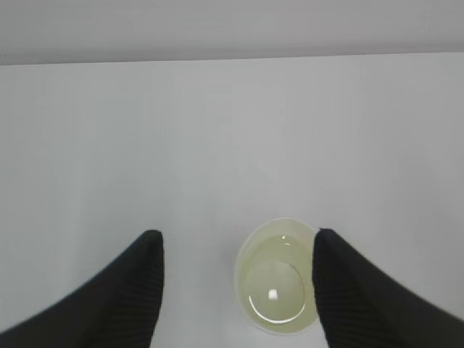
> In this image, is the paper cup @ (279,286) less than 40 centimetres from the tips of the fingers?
Yes
